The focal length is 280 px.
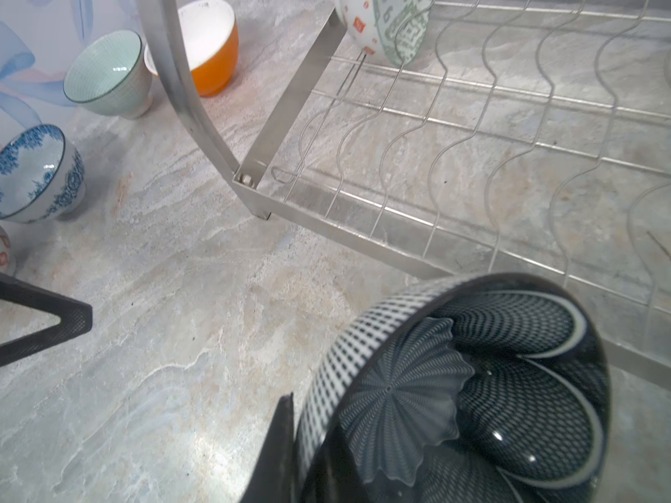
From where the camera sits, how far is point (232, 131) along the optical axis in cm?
32.4

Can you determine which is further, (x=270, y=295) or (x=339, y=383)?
(x=270, y=295)

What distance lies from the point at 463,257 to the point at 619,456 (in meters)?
0.14

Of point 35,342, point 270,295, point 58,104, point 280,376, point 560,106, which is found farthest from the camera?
point 58,104

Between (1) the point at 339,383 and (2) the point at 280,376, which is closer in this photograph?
(1) the point at 339,383

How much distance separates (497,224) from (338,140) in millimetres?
164

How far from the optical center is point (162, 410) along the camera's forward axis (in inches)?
8.86

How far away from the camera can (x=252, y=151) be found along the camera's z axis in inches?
8.61

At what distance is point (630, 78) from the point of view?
0.879ft

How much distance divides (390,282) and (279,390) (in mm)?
120

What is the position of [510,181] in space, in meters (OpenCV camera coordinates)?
(0.143, -0.054, 0.251)

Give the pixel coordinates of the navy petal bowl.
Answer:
(492, 392)

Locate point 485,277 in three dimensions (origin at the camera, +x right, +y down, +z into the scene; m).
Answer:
(0.038, 0.006, 0.077)

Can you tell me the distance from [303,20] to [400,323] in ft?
1.43

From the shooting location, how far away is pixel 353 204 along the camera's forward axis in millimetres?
266

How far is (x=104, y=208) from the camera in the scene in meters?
0.32

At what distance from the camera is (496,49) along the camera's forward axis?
30.2cm

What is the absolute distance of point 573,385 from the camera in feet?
0.35
